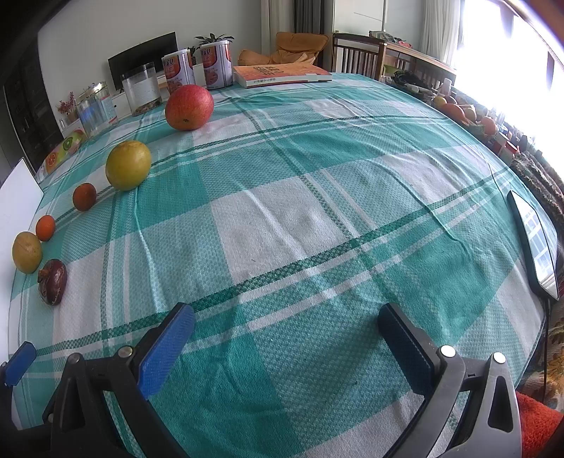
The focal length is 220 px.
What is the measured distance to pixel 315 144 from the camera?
20.7 cm

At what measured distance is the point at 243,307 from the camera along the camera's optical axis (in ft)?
0.364

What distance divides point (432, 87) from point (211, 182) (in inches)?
38.35

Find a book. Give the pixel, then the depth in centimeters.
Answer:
[282,75], 35.7 centimeters

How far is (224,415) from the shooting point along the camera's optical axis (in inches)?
3.04

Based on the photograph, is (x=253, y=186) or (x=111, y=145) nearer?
(x=253, y=186)

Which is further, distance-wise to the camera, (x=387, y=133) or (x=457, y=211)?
(x=387, y=133)

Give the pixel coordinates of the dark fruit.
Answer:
(53, 281)

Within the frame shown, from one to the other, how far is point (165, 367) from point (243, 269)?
0.071m

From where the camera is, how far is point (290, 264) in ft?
0.413

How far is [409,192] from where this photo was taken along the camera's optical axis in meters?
0.166

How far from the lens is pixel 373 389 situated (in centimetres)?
8.3

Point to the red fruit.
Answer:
[189,106]

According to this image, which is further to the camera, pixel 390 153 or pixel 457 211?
pixel 390 153

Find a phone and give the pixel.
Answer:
[534, 240]

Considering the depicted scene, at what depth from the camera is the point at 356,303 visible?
0.363 feet

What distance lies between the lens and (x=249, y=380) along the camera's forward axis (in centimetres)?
8.8

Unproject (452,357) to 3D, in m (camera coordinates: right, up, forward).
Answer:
(0.062, -0.043, 0.054)

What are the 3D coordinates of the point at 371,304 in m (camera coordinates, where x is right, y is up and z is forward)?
(0.048, -0.034, 0.110)

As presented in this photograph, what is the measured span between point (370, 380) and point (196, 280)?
0.110m

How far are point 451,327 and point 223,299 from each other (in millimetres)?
138
